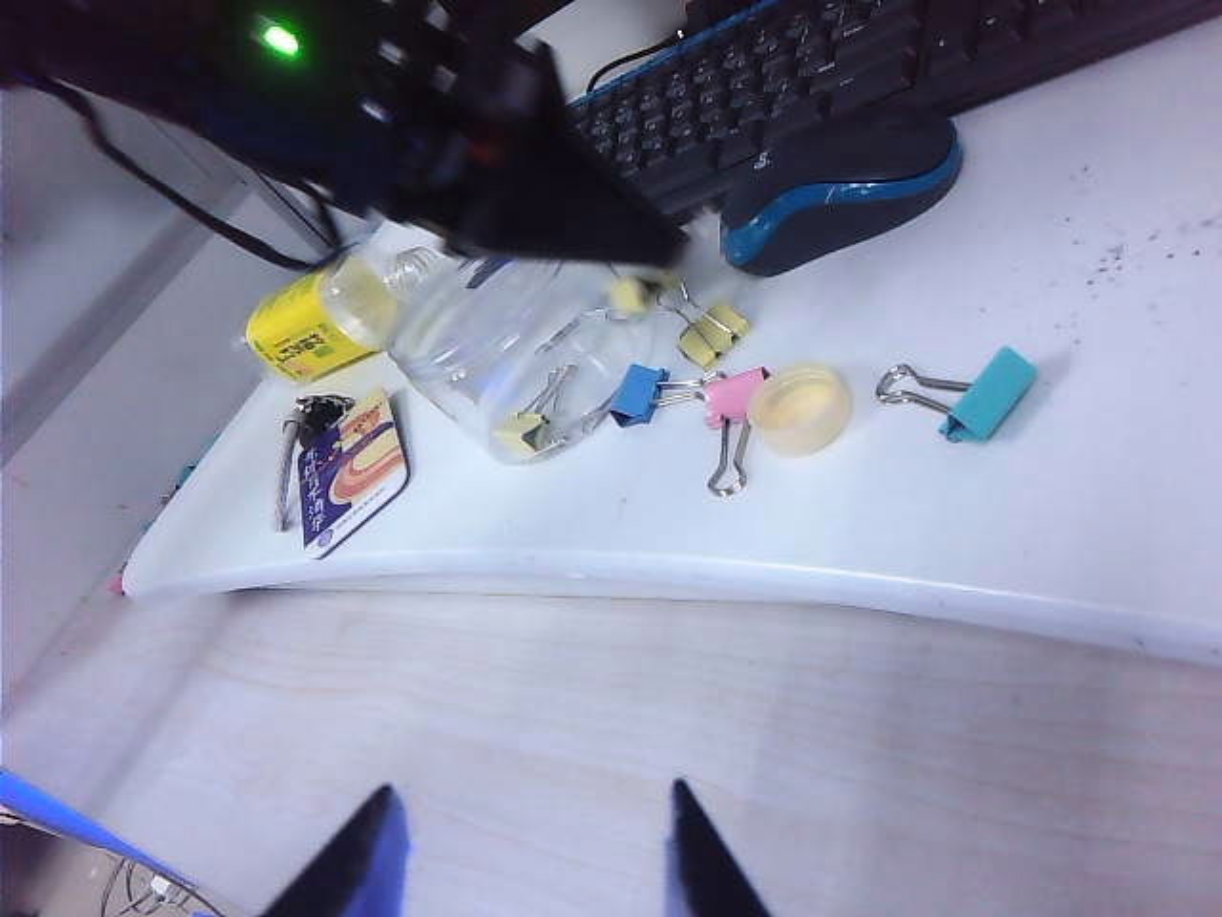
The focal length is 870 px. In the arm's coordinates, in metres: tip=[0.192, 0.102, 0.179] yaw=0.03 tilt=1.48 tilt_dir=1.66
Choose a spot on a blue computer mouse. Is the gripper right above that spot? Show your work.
Blue computer mouse: at (846, 180)
Spot straight below the gripper: below the picture
Gap right in the picture ≈ 0.056 m
Gap up in the picture ≈ 0.264 m
Picture right, in the arm's axes = (cos(yaw), sin(yaw)) = (cos(0.03), sin(0.03)) = (1.000, 0.030)
Picture up, in the arm's axes = (-sin(yaw), cos(yaw)) = (-0.030, 1.000)
Move = gap right * picture right + gap up * picture up = 0.056 * (1.000, 0.030) + 0.264 * (-0.030, 1.000) = (0.048, 0.266) m
Goal = tip + move = (0.192, 0.102) + (0.048, 0.266) = (0.240, 0.368) m
Length of the move = sqrt(0.048^2 + 0.266^2) = 0.270 m
Lined up (within 0.02 m)? 0.270 >= 0.02, so no
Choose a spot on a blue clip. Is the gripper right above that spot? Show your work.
Blue clip: at (634, 405)
Spot straight below the gripper: below the picture
Gap right in the picture ≈ -0.053 m
Gap up in the picture ≈ 0.234 m
Picture right, in the arm's axes = (cos(yaw), sin(yaw)) = (cos(0.03), sin(0.03)) = (1.000, 0.030)
Picture up, in the arm's axes = (-sin(yaw), cos(yaw)) = (-0.030, 1.000)
Move = gap right * picture right + gap up * picture up = -0.053 * (1.000, 0.030) + 0.234 * (-0.030, 1.000) = (-0.060, 0.232) m
Goal = tip + move = (0.192, 0.102) + (-0.060, 0.232) = (0.132, 0.334) m
Length of the move = sqrt((-0.060)^2 + 0.232^2) = 0.240 m
Lined up (within 0.02 m)? 0.240 >= 0.02, so no
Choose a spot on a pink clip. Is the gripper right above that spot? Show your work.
Pink clip: at (728, 396)
Spot straight below the gripper: below the picture
Gap right in the picture ≈ -0.013 m
Gap up in the picture ≈ 0.207 m
Picture right, in the arm's axes = (cos(yaw), sin(yaw)) = (cos(0.03), sin(0.03)) = (1.000, 0.030)
Picture up, in the arm's axes = (-sin(yaw), cos(yaw)) = (-0.030, 1.000)
Move = gap right * picture right + gap up * picture up = -0.013 * (1.000, 0.030) + 0.207 * (-0.030, 1.000) = (-0.019, 0.207) m
Goal = tip + move = (0.192, 0.102) + (-0.019, 0.207) = (0.173, 0.309) m
Length of the move = sqrt((-0.019)^2 + 0.207^2) = 0.208 m
Lined up (within 0.02 m)? 0.208 >= 0.02, so no
